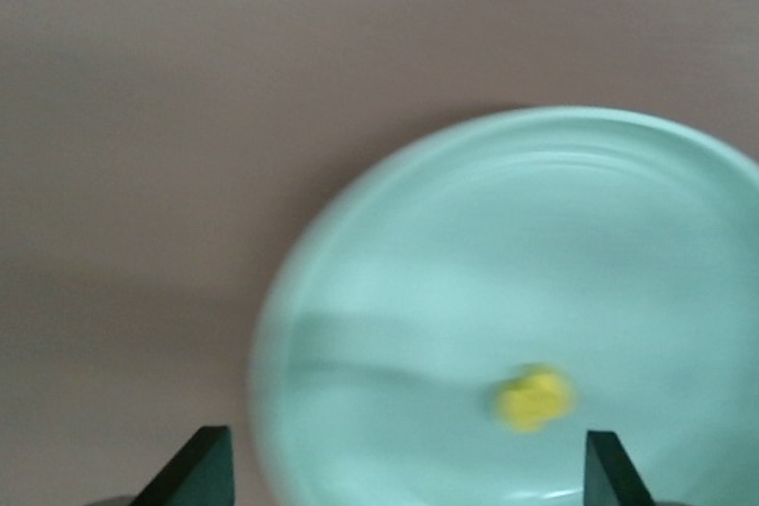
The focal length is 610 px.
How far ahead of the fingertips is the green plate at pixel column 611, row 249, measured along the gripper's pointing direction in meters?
0.055
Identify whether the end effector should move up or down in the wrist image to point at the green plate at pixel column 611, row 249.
up
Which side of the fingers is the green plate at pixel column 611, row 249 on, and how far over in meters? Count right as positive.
0.067
